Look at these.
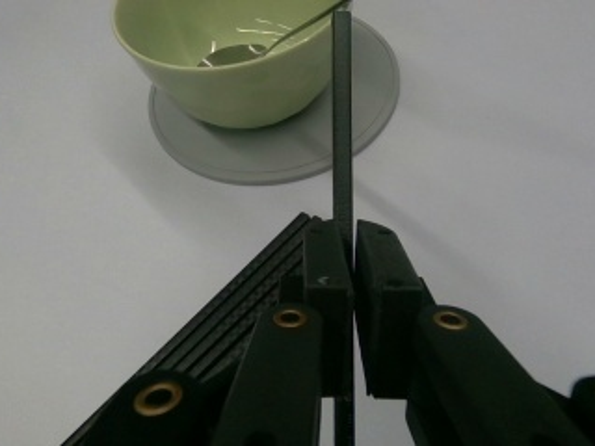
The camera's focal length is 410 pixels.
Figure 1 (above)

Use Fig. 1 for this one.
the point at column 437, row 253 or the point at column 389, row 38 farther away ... point at column 389, row 38
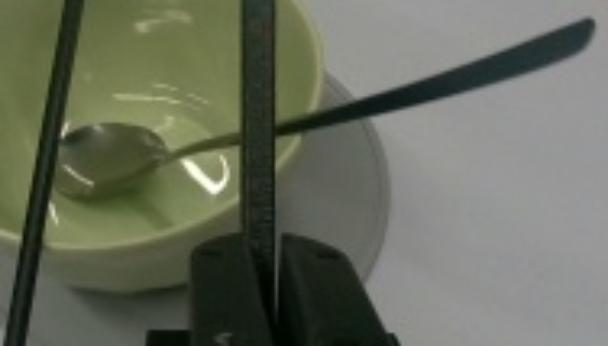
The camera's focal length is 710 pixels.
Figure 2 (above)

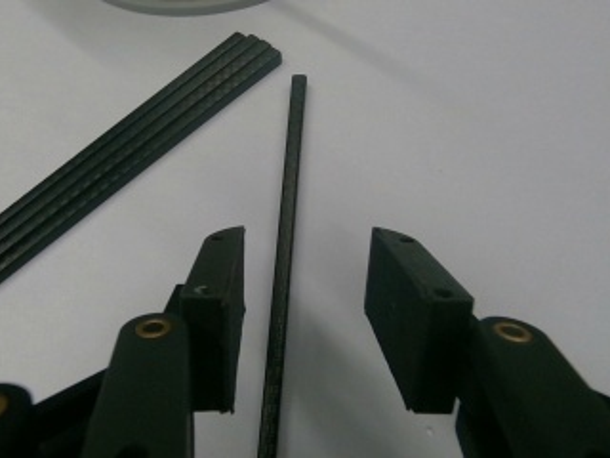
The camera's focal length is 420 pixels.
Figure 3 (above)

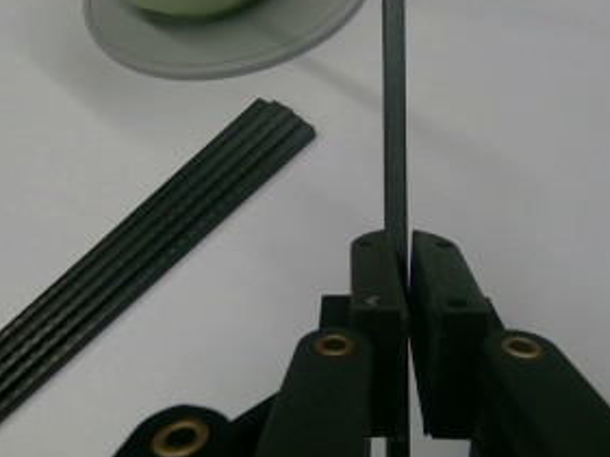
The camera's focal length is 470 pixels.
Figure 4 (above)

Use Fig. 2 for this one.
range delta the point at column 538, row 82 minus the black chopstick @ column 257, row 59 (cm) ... 18.9
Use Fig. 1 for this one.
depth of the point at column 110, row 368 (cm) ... 18.4
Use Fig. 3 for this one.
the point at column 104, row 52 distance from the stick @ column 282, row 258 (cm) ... 13.4
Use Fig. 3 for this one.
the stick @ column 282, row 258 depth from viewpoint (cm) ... 13.9
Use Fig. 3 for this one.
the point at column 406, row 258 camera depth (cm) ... 8.4
